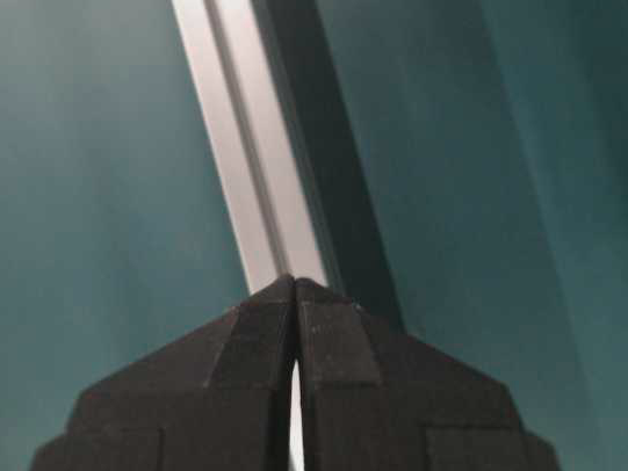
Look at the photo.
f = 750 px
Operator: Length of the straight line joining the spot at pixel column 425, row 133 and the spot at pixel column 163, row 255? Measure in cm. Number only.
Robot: 12.8
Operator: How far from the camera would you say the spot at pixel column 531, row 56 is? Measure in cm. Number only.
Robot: 31.7
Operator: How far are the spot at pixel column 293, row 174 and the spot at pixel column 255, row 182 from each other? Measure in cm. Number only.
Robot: 1.3
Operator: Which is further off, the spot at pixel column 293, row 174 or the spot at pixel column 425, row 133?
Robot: spot at pixel column 425, row 133
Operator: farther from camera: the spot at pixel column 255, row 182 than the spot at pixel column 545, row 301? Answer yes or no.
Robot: no
